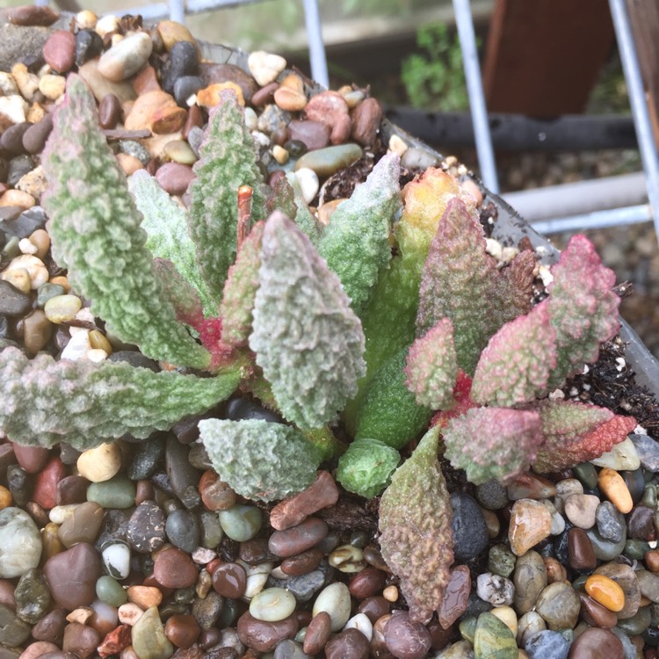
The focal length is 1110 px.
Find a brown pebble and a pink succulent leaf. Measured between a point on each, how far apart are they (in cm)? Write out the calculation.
Brown pebble: at (305, 503), depth ≈ 17.4 cm
Pink succulent leaf: at (418, 528), depth ≈ 16.4 cm
Offset across the image ≈ 1.7 cm
Depth offset = 17.4 - 16.4 = 1.0 cm
Total distance = sqrt(offset across the image^2 + depth offset^2) = sqrt(1.7^2 + 1.0^2) = 2.0 cm
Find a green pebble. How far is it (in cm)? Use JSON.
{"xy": [329, 159], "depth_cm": 21.0}
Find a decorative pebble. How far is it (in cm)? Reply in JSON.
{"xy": [528, 525], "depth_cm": 18.0}
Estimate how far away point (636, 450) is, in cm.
19.1
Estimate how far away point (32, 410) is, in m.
0.15
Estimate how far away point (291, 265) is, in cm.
14.5
